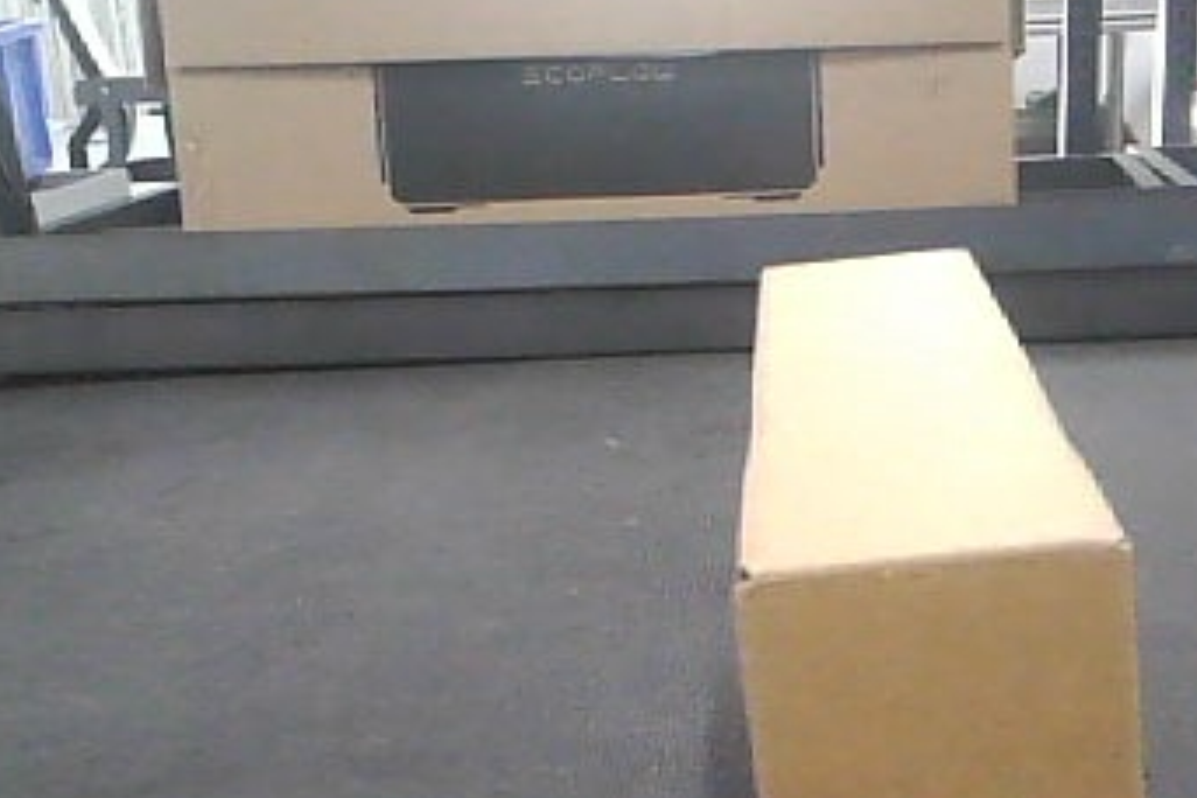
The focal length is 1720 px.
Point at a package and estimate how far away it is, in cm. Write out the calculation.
Pixel: (936, 572)
Endpoints: (745, 706), (1136, 681)
Apparent size = sqrt((1136 - 745)^2 + (706 - 681)^2) = 392 px
Real size ≈ 5.5 cm
Distance from the camera = focal length * real size / apparent size = 1720 * 5.5 / 392 = 24.1 cm
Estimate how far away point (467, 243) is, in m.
0.946
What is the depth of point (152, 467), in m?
0.822
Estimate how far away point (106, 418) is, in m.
0.916
